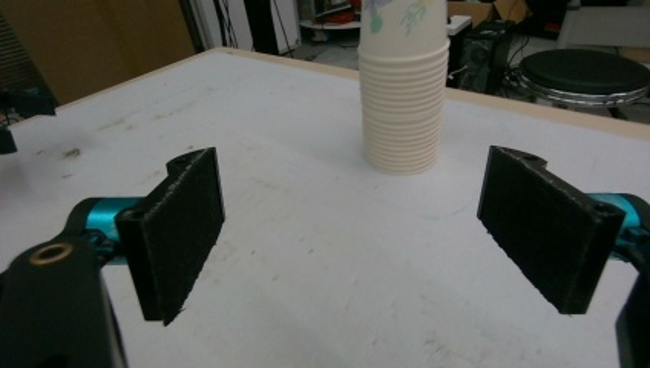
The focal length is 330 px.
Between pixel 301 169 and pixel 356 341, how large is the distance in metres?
0.18

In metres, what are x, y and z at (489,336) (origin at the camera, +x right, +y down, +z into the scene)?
(0.092, 0.085, 0.184)

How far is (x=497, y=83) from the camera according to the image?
1742 mm

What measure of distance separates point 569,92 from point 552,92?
0.124ft

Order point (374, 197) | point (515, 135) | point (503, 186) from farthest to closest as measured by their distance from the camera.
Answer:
point (515, 135) > point (374, 197) > point (503, 186)

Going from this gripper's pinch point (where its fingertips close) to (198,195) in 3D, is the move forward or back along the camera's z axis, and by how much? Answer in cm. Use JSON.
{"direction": "back", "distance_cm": 2.1}

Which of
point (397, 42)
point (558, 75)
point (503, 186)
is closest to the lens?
point (503, 186)

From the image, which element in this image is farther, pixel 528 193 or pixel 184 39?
pixel 184 39

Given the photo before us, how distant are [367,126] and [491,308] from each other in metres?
0.17

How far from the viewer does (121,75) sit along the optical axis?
5.737 ft

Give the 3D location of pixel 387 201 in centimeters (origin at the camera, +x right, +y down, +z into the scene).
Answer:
(5.2, 1.5, 27.9)

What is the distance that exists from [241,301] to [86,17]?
76.05 inches

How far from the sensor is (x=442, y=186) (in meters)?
0.29

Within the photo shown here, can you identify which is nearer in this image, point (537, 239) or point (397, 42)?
point (537, 239)

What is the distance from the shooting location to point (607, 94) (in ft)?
2.78

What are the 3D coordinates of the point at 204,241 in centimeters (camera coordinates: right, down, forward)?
(-3.4, 1.7, 9.5)

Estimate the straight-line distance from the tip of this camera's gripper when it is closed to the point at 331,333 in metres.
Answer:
0.12

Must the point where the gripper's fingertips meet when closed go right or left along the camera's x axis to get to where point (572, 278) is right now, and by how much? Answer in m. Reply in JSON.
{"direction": "right", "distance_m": 0.046}

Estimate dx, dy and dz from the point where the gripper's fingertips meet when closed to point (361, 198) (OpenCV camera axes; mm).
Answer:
(22, 6, 174)

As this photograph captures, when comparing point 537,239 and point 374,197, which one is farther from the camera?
point 374,197

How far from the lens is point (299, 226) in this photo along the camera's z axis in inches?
10.56

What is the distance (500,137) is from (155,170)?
1.186ft

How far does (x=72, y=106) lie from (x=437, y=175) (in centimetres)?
57.2

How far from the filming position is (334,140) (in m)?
0.36

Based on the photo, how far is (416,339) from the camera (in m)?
0.19

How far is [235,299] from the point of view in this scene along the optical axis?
0.22 metres

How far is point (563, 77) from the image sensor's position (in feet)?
2.97
